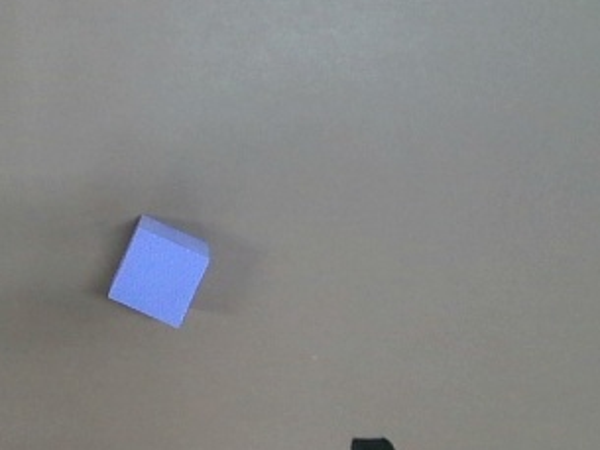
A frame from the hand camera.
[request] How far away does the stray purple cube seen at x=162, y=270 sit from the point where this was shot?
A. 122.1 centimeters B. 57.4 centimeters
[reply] B. 57.4 centimeters
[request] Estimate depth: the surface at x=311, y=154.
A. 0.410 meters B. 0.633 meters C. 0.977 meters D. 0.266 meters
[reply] B. 0.633 meters
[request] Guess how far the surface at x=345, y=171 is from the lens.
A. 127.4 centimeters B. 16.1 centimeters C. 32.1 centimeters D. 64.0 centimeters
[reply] D. 64.0 centimeters
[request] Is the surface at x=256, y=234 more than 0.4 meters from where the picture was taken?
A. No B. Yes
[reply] B. Yes
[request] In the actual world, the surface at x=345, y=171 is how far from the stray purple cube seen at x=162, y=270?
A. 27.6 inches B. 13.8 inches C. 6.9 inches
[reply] C. 6.9 inches
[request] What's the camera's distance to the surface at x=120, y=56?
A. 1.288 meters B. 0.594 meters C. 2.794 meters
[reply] B. 0.594 meters
